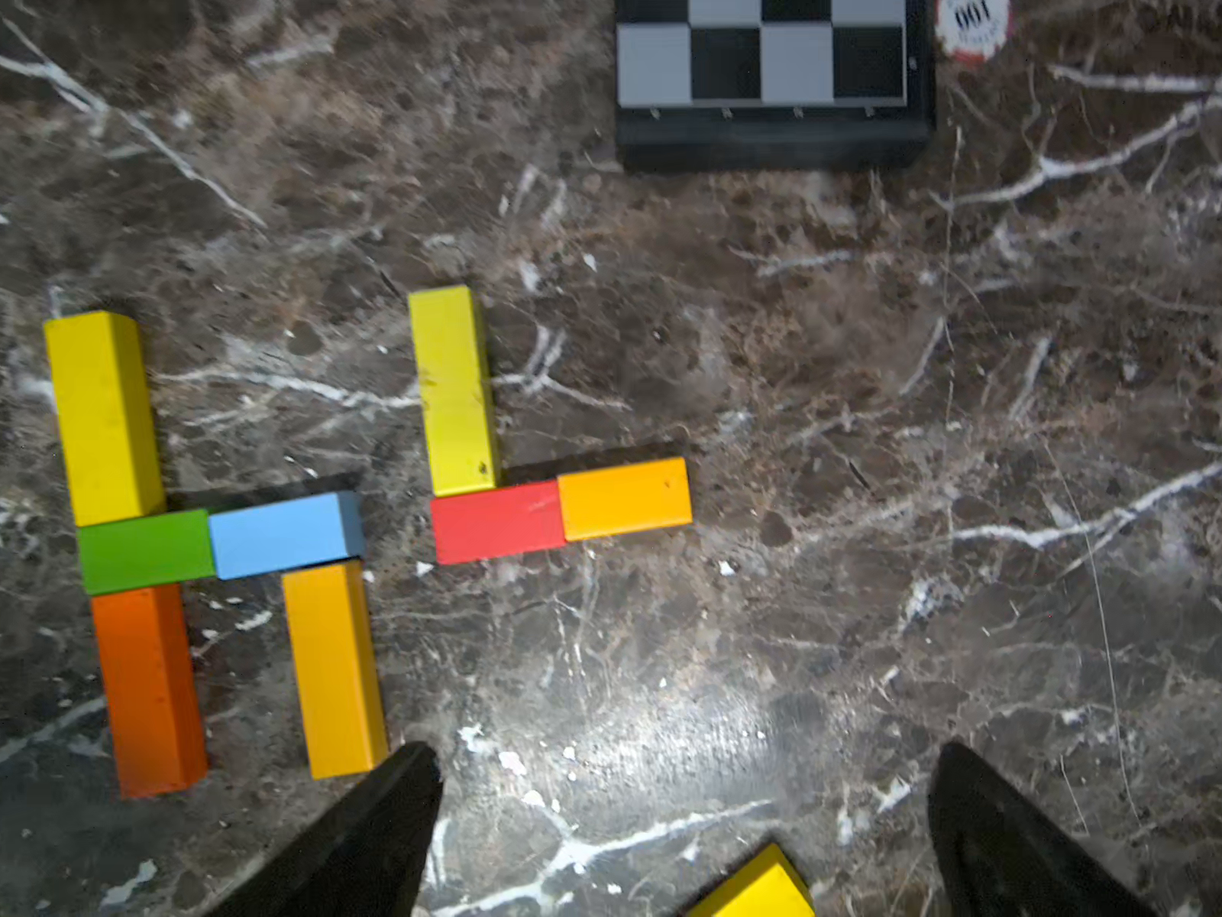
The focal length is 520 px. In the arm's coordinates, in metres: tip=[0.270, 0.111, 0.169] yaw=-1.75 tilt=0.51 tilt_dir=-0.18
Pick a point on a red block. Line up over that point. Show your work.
Red block: at (490, 523)
Where the gripper would land: (684, 592)
Gap right in the image ≈ -0.089 m
Gap up in the image ≈ 0.033 m
Image right, in the arm's axes = (cos(yaw), sin(yaw)) = (cos(-1.75), sin(-1.75)) = (-0.178, -0.984)
Image up, in the arm's axes = (-sin(yaw), cos(yaw)) = (0.984, -0.178)
Move = gap right × image right + gap up × image up = -0.089 × (-0.178, -0.984) + 0.033 × (0.984, -0.178) = (0.048, 0.082) m
Target = tip + move = (0.270, 0.111) + (0.048, 0.082) = (0.318, 0.193) m
Length of the move = √(0.048² + 0.082²) = 0.095 m
Already lined up (within 0.02 m)? 0.095 ≥ 0.02, so no
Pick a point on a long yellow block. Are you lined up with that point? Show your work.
Long yellow block: at (103, 409)
Where the gripper would land: (684, 592)
Gap right in the image ≈ -0.268 m
Gap up in the image ≈ 0.082 m
Image right, in the arm's axes = (cos(yaw), sin(yaw)) = (cos(-1.75), sin(-1.75)) = (-0.178, -0.984)
Image up, in the arm's axes = (-sin(yaw), cos(yaw)) = (0.984, -0.178)
Move = gap right × image right + gap up × image up = -0.268 × (-0.178, -0.984) + 0.082 × (0.984, -0.178) = (0.128, 0.249) m
Target = tip + move = (0.270, 0.111) + (0.128, 0.249) = (0.398, 0.360) m
Length of the move = √(0.128² + 0.249²) = 0.280 m
Lined up (within 0.02 m)? 0.280 ≥ 0.02, so no
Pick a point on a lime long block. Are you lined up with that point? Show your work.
Lime long block: at (444, 313)
Where the gripper would land: (684, 592)
Gap right in the image ≈ -0.112 m
Gap up in the image ≈ 0.123 m
Image right, in the arm's axes = (cos(yaw), sin(yaw)) = (cos(-1.75), sin(-1.75)) = (-0.178, -0.984)
Image up, in the arm's axes = (-sin(yaw), cos(yaw)) = (0.984, -0.178)
Move = gap right × image right + gap up × image up = -0.112 × (-0.178, -0.984) + 0.123 × (0.984, -0.178) = (0.141, 0.088) m
Target = tip + move = (0.270, 0.111) + (0.141, 0.088) = (0.411, 0.199) m
Length of the move = √(0.141² + 0.088²) = 0.166 m
Lined up (within 0.02 m)? 0.166 ≥ 0.02, so no
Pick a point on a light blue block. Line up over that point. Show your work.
Light blue block: at (297, 533)
Where the gripper would land: (684, 592)
Gap right in the image ≈ -0.179 m
Gap up in the image ≈ 0.028 m
Image right, in the arm's axes = (cos(yaw), sin(yaw)) = (cos(-1.75), sin(-1.75)) = (-0.178, -0.984)
Image up, in the arm's axes = (-sin(yaw), cos(yaw)) = (0.984, -0.178)
Move = gap right × image right + gap up × image up = -0.179 × (-0.178, -0.984) + 0.028 × (0.984, -0.178) = (0.059, 0.171) m
Target = tip + move = (0.270, 0.111) + (0.059, 0.171) = (0.329, 0.282) m
Length of the move = √(0.059² + 0.171²) = 0.181 m
Already lined up (within 0.02 m)? 0.181 ≥ 0.02, so no
